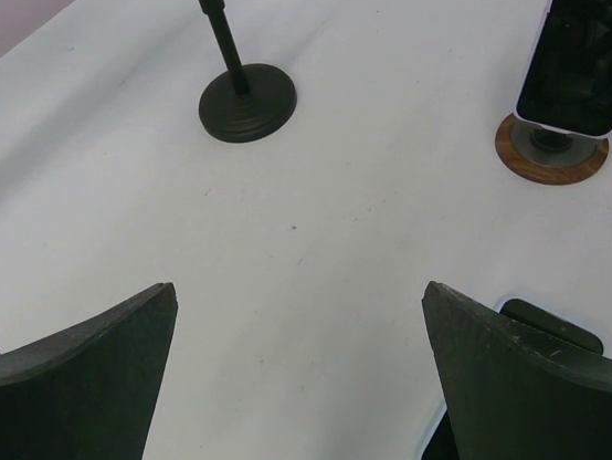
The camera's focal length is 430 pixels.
what is distance of pixel (373, 320) to the camera
Roughly is fine.
343mm

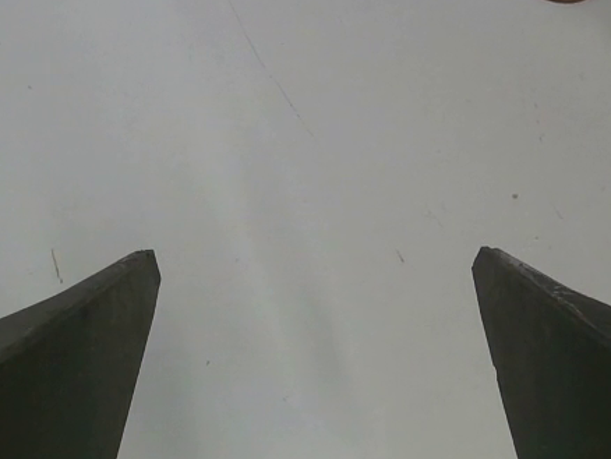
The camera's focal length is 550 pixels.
what is distance of pixel (335, 399) to the camera
Roughly is fine.
360mm

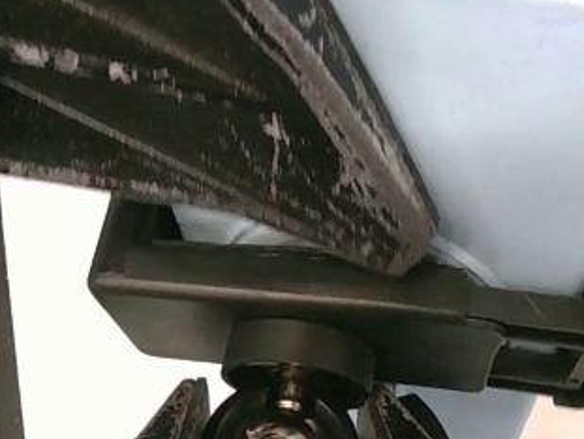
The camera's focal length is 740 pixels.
what is distance of pixel (46, 96) to the camera
Roughly is fine.
108mm

